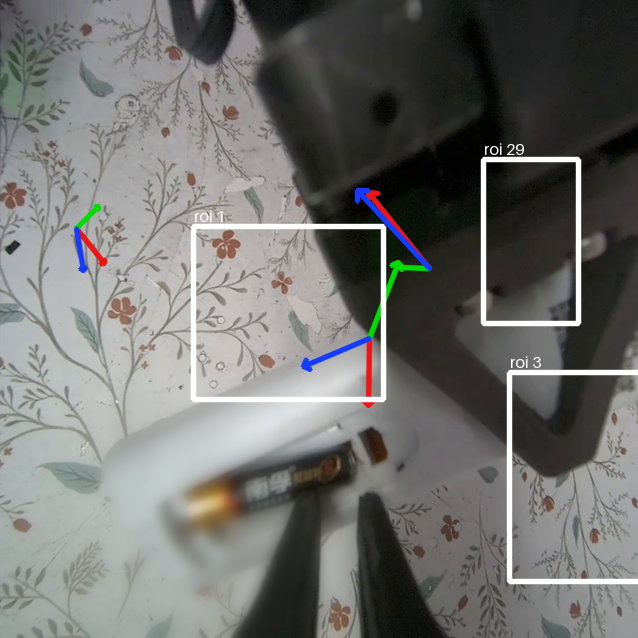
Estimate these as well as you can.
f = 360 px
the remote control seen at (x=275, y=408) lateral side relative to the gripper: Left
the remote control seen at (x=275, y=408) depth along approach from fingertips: 0.9 centimetres
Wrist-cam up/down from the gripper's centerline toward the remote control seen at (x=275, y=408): Up
